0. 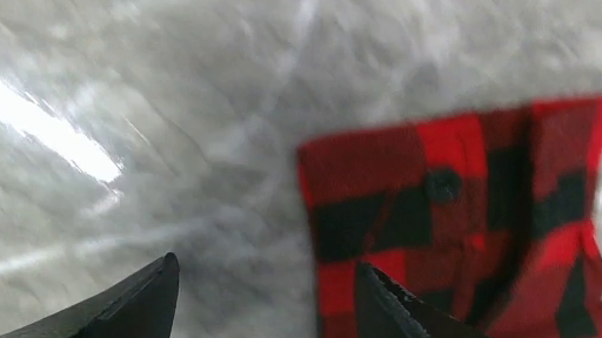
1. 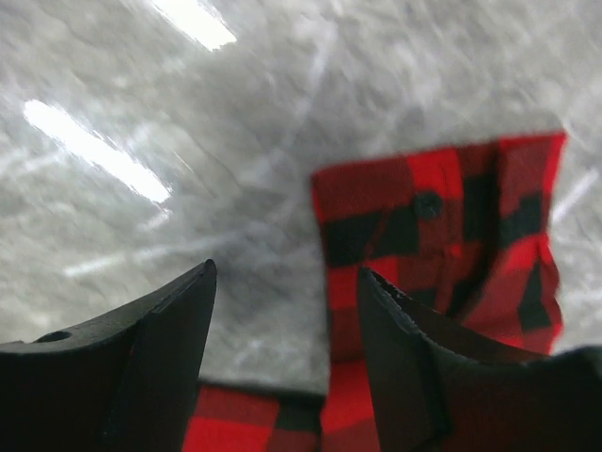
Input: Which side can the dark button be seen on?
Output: right
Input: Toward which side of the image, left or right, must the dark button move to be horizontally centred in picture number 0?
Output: left
